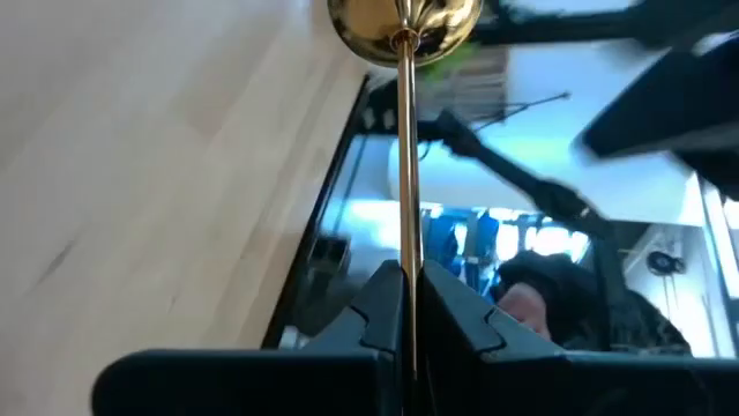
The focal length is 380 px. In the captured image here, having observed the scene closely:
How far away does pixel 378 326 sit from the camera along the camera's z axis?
6.6cm

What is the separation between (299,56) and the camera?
16.64 inches

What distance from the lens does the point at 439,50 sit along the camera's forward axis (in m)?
0.150

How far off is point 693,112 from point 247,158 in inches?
12.55

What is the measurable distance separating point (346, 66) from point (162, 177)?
358 mm

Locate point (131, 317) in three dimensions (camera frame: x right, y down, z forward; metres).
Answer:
(-0.162, 0.070, 0.247)

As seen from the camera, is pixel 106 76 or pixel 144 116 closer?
pixel 106 76

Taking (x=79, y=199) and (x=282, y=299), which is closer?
(x=79, y=199)

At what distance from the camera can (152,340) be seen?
0.265 metres

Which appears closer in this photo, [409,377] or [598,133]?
[409,377]

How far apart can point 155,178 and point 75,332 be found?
0.104 meters

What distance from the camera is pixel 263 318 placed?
1.299 feet

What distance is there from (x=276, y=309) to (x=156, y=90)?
0.259 meters

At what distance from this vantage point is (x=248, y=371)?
0.035m

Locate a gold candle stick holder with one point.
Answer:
(404, 139)

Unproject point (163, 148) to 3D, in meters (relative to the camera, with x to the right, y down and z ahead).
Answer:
(-0.148, -0.044, 0.261)

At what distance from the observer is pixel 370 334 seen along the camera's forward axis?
0.063 metres

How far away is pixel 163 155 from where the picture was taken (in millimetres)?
261
